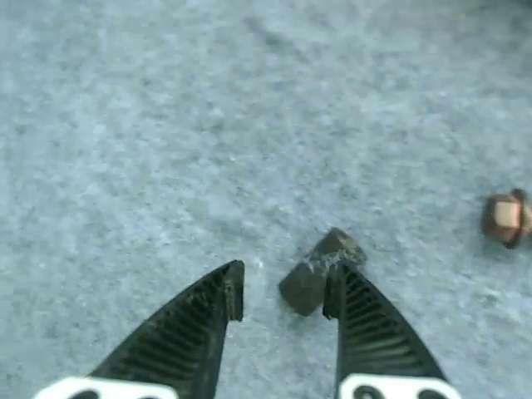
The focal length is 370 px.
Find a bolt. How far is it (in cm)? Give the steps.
Position in the image: (507, 220)
Edge pixels: (507, 194), (507, 247)
Size in the image = 247 - 194 = 53 px
Physical size ≈ 1.8 cm
Depth = focal length · physical size / size in the image = 370 · 1.8 / 53 = 12.6 cm
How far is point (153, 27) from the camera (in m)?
0.180
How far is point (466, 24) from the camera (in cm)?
13.8
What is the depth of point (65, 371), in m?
0.205
